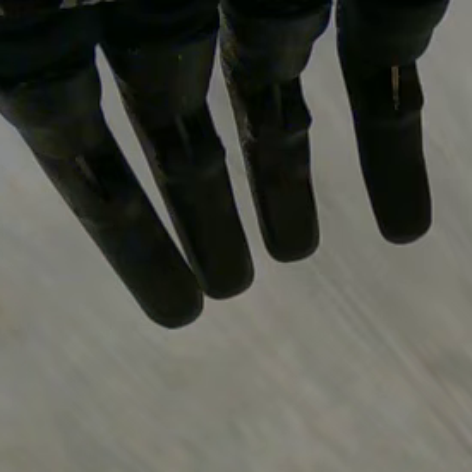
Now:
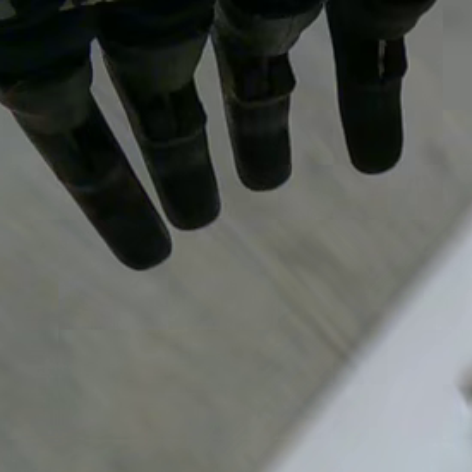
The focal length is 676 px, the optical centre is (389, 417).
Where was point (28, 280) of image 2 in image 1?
[222, 383]
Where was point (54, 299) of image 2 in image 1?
[239, 399]
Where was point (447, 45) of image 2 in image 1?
out of view
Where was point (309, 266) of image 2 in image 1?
[455, 378]
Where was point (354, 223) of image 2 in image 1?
out of view
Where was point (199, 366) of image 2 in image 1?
[351, 461]
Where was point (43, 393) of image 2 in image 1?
out of view
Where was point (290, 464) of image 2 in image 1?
out of view
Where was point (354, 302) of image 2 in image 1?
out of view
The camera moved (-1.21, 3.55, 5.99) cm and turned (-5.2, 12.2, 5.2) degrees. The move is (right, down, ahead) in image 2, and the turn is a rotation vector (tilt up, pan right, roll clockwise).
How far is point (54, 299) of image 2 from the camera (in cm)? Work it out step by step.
Same point in image 1: (239, 399)
Lens distortion: small
Corrected for the turn = (239, 399) rotated by (5.2, -12.2, -5.2) degrees = (73, 355)
Disparity in y = 355 - 299 = 56 px
Pixels from centre = 355 - 417 = -62 px
Depth = (focal length * move down - pixels from centre * move ahead) / disparity = (676 * 3.55 - (-62) * 5.99) / 56 = (2399.8 - (-371.38)) / 56 = 2771.18 / 56 = 49.5 cm
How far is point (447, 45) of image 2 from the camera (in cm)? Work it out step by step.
Same point in image 1: out of view, so can't triangulate
Depth by eye: about 68.3 cm
